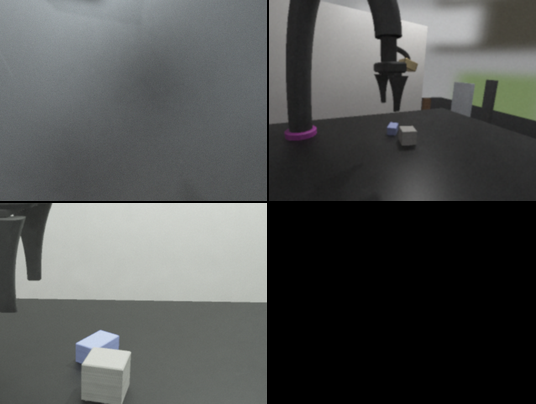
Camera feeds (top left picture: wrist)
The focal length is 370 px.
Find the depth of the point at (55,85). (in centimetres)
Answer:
23.6
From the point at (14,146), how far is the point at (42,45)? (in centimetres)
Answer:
7.0
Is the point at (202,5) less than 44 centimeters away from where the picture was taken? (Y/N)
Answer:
Y
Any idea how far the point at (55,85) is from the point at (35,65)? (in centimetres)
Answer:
1.7
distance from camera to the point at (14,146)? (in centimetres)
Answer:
24.6
